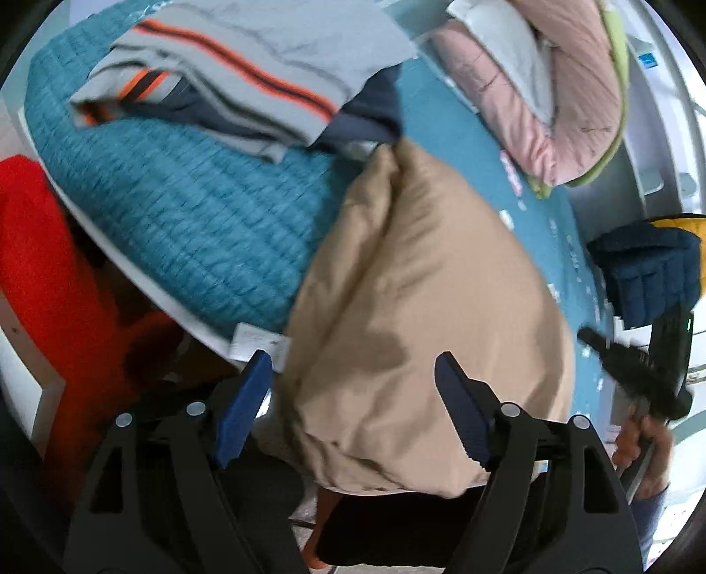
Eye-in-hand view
> Determine whether pixel (311, 92) or pixel (369, 166) is closer to the camera.
A: pixel (311, 92)
B: pixel (369, 166)
A
> camera to the tan jacket at (419, 287) longer than camera to pixel (223, 429)?
A: No
B: Yes
B
> what is the distance from camera to pixel (230, 251) minus the distance to pixel (230, 386)
A: 21.6cm
B: 11.5cm
C: 6.1cm
C
> At what distance from the camera does pixel (561, 218) appear?
A: 72.2cm
B: 104.6cm
A
> Work out how far pixel (281, 292) is from the camera's viewpoint.
A: 27.4cm
B: 47.9cm
C: 15.6cm
D: 83.9cm
C
> Between the tan jacket at (419, 287) and pixel (230, 386), how far is it?
A: 12.0cm
B: 22.9cm
A
